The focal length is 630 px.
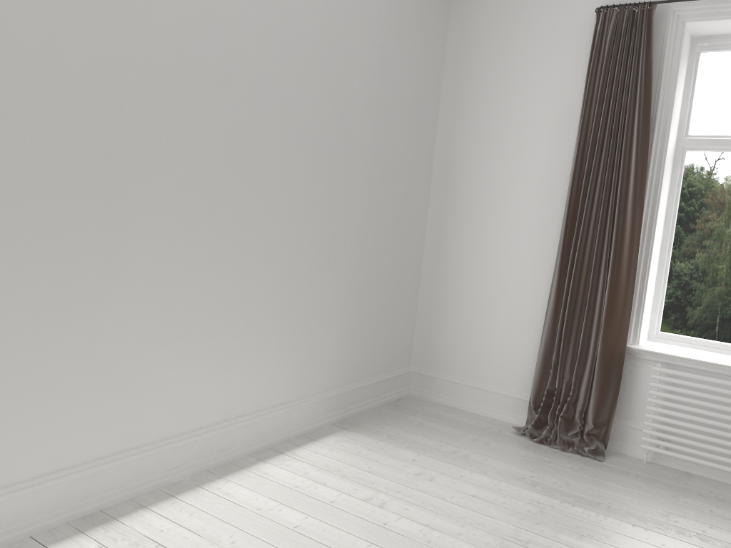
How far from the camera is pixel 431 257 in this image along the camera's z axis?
4625 millimetres

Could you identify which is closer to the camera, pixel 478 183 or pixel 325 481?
pixel 325 481

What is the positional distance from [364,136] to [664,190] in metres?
1.86

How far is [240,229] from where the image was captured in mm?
3070

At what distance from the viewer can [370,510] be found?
2.83m

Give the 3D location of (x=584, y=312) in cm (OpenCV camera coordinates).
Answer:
(136, 24, 393)

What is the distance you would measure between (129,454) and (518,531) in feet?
5.63

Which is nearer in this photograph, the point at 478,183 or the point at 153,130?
the point at 153,130

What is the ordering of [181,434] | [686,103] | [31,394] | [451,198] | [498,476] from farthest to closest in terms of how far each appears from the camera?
[451,198] > [686,103] > [498,476] > [181,434] > [31,394]

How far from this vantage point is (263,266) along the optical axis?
3.24 meters

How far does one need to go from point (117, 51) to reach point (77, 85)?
0.73 feet

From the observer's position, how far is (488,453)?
3.69 metres

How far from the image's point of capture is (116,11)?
7.79 feet

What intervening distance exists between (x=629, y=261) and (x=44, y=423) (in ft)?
10.4

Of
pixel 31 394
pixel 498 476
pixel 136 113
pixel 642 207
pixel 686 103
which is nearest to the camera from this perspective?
pixel 31 394

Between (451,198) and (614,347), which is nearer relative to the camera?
(614,347)

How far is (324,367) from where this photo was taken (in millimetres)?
3815

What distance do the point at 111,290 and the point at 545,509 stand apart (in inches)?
87.0

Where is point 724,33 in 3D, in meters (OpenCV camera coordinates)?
(2.17, -1.46, 3.82)

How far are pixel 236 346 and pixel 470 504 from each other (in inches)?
53.7

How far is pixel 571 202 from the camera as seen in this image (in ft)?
13.0

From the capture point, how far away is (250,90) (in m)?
3.00

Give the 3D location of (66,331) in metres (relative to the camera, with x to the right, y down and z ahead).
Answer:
(-1.13, 0.22, 2.39)
